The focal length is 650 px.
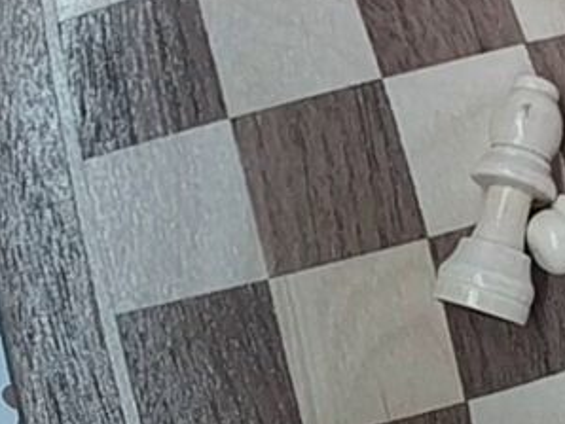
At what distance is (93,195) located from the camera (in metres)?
0.120

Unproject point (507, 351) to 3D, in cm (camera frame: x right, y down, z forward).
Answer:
(4.1, 2.5, 11.1)

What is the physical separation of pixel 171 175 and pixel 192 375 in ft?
0.123

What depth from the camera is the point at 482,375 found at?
111 mm

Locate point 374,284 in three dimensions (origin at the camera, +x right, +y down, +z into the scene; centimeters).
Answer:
(1.6, 1.3, 11.5)

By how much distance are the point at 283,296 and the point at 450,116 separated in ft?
0.148

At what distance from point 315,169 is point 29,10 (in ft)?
0.228

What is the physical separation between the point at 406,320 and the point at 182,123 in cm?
5.5

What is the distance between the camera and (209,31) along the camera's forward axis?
122 mm

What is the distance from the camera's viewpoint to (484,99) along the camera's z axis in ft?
0.383

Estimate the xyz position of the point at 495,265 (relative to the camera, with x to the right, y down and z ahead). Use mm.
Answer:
(34, 8, 99)

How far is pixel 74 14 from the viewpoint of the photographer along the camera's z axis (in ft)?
0.409

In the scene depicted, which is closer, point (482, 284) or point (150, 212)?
point (482, 284)

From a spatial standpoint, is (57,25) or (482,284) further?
(57,25)

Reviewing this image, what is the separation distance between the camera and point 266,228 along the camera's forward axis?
0.117 m

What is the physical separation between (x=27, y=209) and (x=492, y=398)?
0.314ft

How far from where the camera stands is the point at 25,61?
0.408 ft

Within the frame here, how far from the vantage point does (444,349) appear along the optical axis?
11.2 centimetres

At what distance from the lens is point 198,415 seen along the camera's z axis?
0.375 ft
